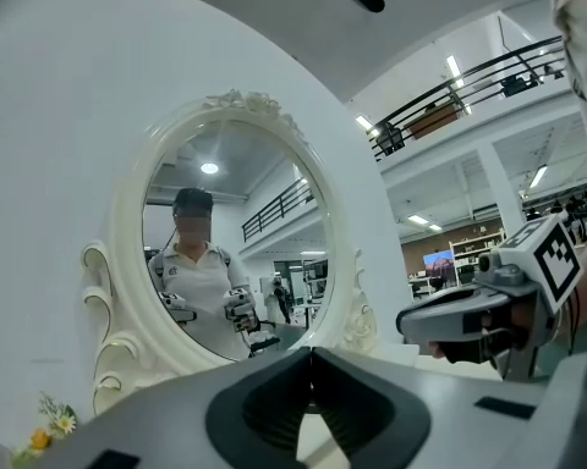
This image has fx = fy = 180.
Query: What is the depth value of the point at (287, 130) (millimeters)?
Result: 480 mm
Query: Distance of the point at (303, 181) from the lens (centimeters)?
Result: 52.7 cm
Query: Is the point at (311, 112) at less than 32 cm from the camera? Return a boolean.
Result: False
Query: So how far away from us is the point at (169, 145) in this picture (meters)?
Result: 0.295 m
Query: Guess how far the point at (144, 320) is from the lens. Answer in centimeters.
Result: 19.8 cm
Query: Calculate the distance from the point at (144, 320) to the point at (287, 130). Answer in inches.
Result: 20.6 in
